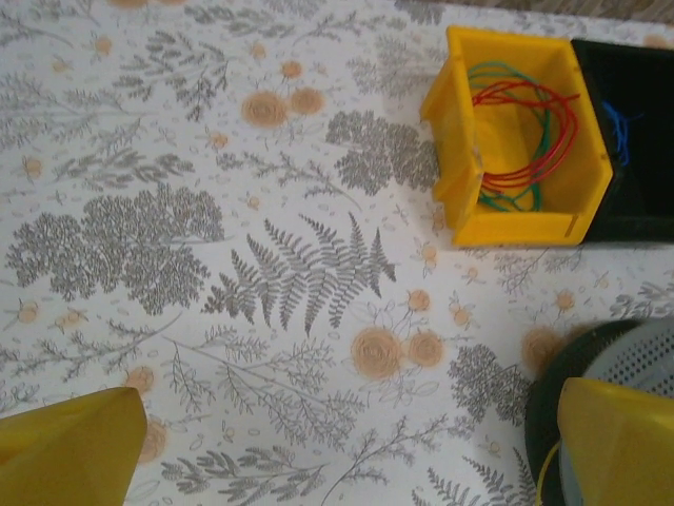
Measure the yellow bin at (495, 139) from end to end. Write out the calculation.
True span ≈ 18.3 cm
Opposite edges: (515, 35), (517, 244)
Apparent span = sqrt((517 - 515)^2 + (244 - 35)^2) = 209 px
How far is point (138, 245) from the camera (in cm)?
31.9
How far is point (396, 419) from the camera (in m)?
0.311
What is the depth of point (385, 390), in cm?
31.6
